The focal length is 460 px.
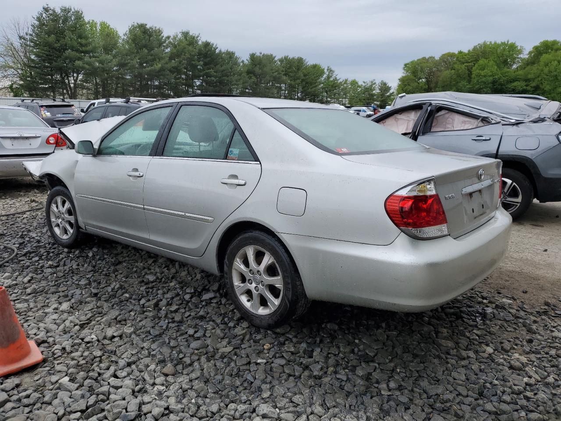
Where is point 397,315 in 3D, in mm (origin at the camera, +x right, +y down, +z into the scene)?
(865, 775, 3408)

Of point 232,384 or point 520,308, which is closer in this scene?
point 232,384

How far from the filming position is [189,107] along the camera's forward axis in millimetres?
3744

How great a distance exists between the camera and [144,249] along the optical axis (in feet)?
13.0

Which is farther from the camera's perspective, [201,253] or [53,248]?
[53,248]

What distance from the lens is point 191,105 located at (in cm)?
374

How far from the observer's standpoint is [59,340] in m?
3.08

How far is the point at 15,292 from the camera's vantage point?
12.8ft

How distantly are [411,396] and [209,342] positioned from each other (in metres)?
1.32

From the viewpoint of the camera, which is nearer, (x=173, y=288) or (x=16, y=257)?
(x=173, y=288)

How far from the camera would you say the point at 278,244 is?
2.91 metres

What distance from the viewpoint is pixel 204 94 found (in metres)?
3.92

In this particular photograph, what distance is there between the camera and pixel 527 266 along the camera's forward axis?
4.46 m

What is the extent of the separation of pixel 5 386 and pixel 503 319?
3.26m

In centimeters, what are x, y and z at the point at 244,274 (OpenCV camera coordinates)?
(-25, 44, 318)

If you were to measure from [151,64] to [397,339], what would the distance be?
55105mm

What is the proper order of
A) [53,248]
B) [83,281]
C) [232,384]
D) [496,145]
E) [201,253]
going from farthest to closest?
1. [496,145]
2. [53,248]
3. [83,281]
4. [201,253]
5. [232,384]

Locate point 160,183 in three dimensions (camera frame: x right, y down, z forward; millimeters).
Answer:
(-941, -214, 3611)

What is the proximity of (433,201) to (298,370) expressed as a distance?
1259 millimetres

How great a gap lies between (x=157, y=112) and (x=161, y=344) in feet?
6.52

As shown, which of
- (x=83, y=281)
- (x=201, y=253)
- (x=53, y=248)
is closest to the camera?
(x=201, y=253)

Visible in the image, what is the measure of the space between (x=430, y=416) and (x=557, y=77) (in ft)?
266

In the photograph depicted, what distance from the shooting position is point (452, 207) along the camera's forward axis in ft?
8.74
